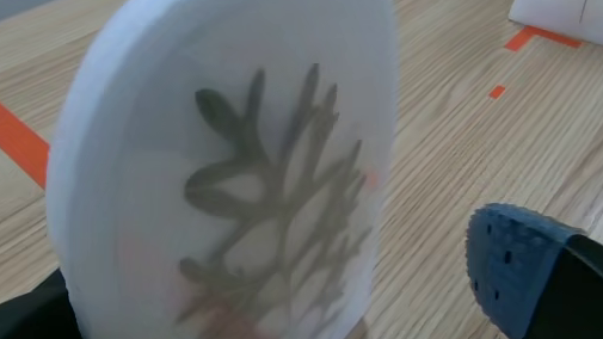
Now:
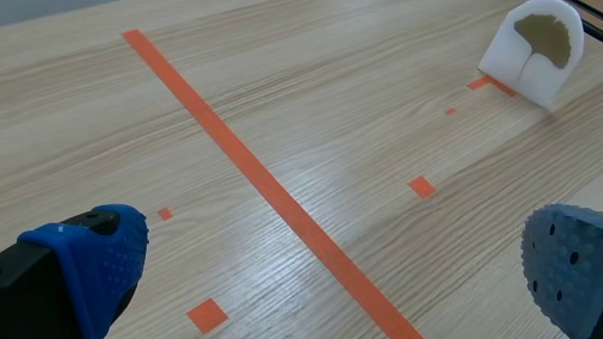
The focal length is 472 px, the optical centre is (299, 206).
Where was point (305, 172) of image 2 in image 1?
hidden
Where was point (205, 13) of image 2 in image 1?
[82, 33]
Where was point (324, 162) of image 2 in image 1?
hidden
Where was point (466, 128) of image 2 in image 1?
[534, 112]
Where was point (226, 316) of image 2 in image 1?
out of view
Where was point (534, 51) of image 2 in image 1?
out of view
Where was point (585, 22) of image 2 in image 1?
out of view
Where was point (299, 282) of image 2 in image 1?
out of view
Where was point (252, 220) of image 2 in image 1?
out of view
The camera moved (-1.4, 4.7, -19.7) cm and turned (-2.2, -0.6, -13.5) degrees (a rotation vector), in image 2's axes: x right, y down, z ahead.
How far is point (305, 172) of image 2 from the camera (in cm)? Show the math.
In image 1: hidden, so can't triangulate
Estimated depth ≈ 40.6 cm
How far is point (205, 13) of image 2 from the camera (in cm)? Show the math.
In image 1: (82, 33)
Lens distortion: small
Corrected for the turn = (82, 33) rotated by (2.2, 0.6, 13.5) degrees = (133, -33)
Disparity in x = 133 − 205 = -72 px
Pixels from centre = 133 − 299 = -166 px
Depth = (focal length × move right − pixels from centre × move ahead) / disparity = (472 × (-1.4) − (-166) × (-19.7)) / (-72) = (-660.8 − 3270.2) / (-72) = -3931 / (-72) = 54.6 cm
